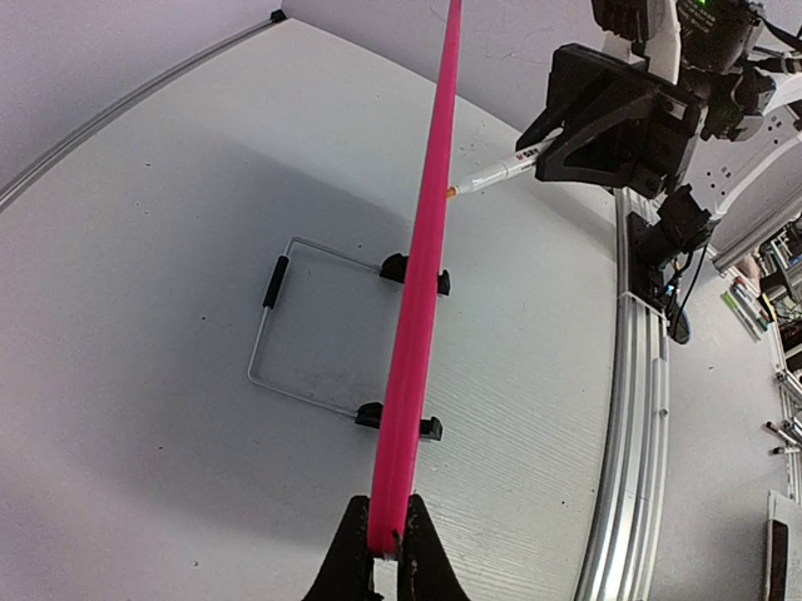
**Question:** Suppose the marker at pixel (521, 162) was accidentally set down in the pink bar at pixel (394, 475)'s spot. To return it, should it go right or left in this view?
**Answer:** right

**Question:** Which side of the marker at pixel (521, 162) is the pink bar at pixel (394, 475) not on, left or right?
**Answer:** right

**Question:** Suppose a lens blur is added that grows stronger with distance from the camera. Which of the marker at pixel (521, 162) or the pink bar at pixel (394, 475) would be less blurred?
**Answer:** the pink bar

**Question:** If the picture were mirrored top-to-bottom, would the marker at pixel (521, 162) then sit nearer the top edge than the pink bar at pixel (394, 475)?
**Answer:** no

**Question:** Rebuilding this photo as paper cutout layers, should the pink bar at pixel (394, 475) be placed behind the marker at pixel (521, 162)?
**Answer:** no

